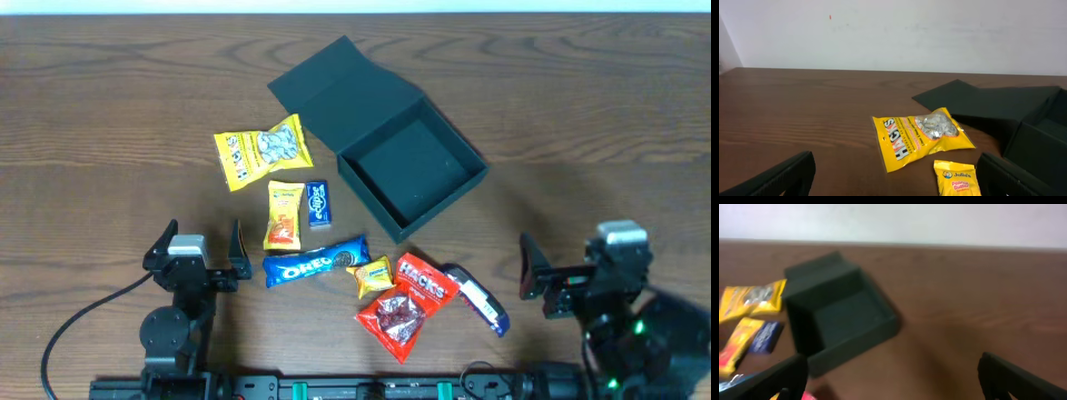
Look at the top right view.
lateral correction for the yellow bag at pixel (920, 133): right
